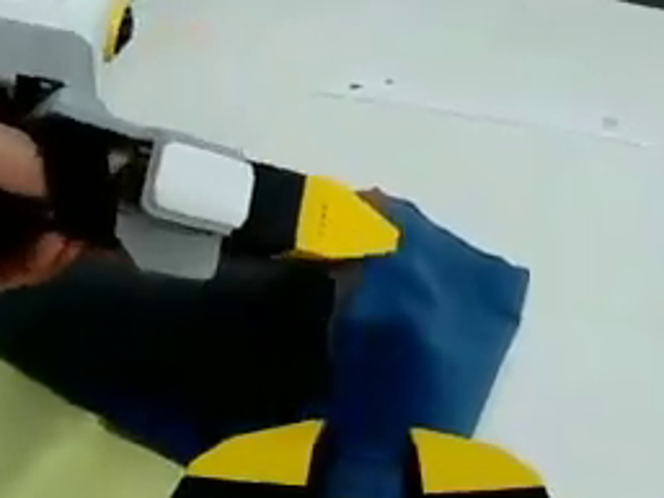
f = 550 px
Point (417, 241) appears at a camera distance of 28.5 cm.
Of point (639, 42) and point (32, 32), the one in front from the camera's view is point (32, 32).
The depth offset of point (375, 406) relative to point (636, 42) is -40.5 cm.
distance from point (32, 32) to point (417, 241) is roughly 20.9 cm
